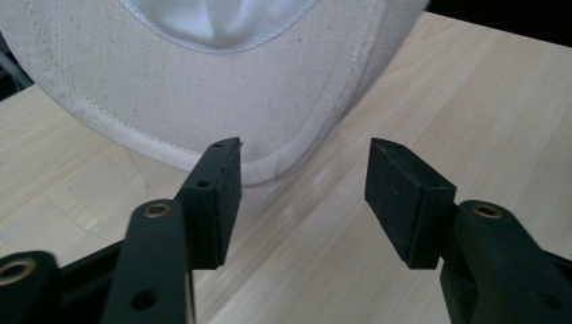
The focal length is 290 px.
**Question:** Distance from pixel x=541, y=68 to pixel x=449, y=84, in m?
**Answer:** approx 0.091 m

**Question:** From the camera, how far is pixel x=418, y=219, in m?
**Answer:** About 0.080 m from the camera.

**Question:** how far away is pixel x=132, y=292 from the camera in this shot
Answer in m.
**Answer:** Maybe 0.050 m.

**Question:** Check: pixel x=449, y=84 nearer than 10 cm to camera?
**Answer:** Nope

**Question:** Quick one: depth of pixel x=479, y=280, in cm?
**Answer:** Somewhere near 6.1 cm.

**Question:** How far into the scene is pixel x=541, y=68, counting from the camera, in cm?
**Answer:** Estimated at 28.4 cm.

